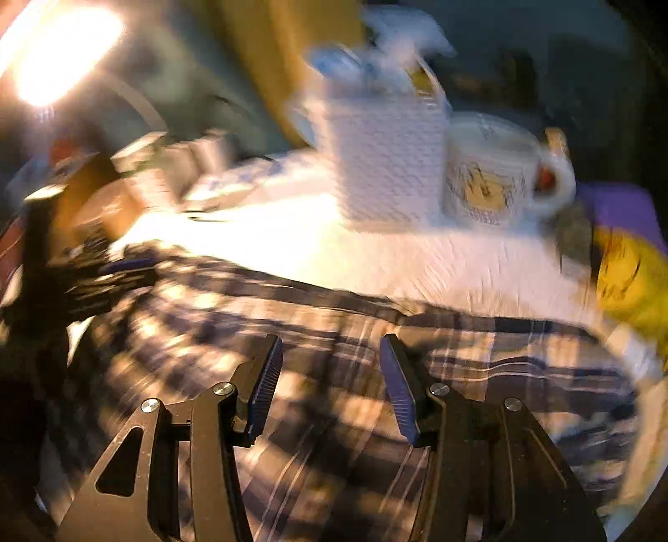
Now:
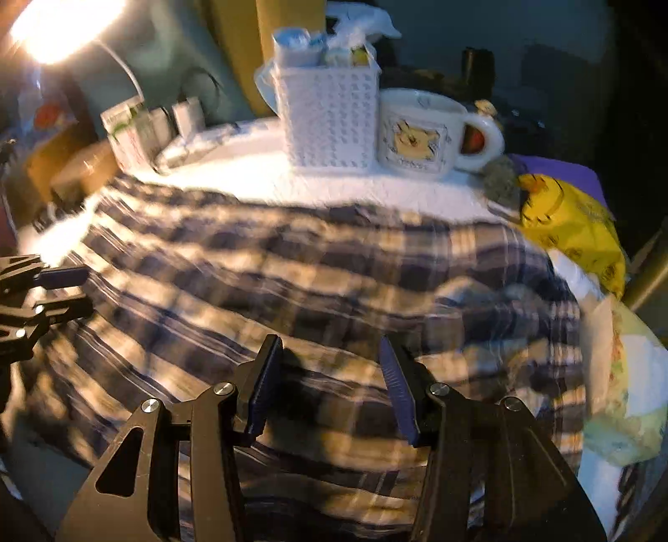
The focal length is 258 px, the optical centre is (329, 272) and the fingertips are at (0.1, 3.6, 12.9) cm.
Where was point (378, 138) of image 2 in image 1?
[445, 187]
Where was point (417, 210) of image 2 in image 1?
[487, 282]
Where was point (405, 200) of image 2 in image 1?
[474, 265]
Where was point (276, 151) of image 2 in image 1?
[321, 193]
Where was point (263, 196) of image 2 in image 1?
[312, 257]
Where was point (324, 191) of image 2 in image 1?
[383, 252]
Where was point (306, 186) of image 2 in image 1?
[362, 246]
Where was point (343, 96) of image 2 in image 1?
[405, 140]
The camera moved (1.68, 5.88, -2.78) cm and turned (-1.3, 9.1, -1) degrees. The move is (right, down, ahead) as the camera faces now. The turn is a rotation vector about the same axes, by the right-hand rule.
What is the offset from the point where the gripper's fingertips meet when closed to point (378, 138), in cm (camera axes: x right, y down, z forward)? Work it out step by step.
In image 1: (445, 187)
Lens distortion: too large to triangulate
Depth by eye ≈ 22.9 cm
Right of the camera ≈ 4.9 cm
Down from the camera ≈ -13.3 cm
Offset = (right, down, depth) − fingertips = (4.9, -13.3, 22.9) − (0.1, 3.6, 12.9) = (4.8, -16.9, 10.0) cm
If I closed now, would that point be between the fingertips? no
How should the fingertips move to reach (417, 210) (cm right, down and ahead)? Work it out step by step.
In image 1: (487, 282)
Lens distortion: too large to triangulate
Depth by eye ≈ 21.5 cm
Right of the camera ≈ 7.8 cm
Down from the camera ≈ -5.5 cm
Offset = (right, down, depth) − fingertips = (7.8, -5.5, 21.5) − (0.1, 3.6, 12.9) = (7.7, -9.1, 8.6) cm
If I closed now, would that point be between the fingertips? no
